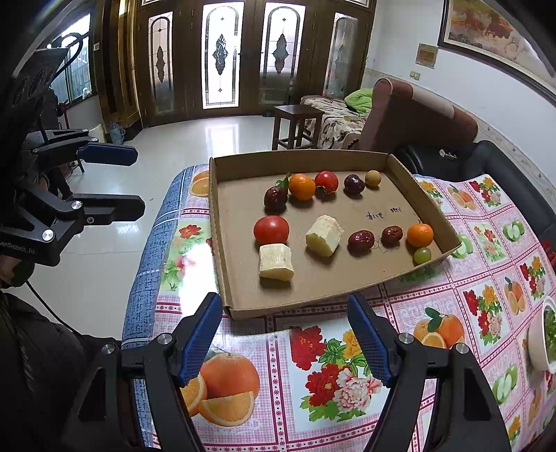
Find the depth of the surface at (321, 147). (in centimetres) 184.0 centimetres
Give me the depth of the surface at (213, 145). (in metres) 1.946 metres
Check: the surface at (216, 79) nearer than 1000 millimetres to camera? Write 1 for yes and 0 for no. 0
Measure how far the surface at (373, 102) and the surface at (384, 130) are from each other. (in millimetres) 199 millimetres
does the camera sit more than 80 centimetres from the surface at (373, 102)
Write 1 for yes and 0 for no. 1
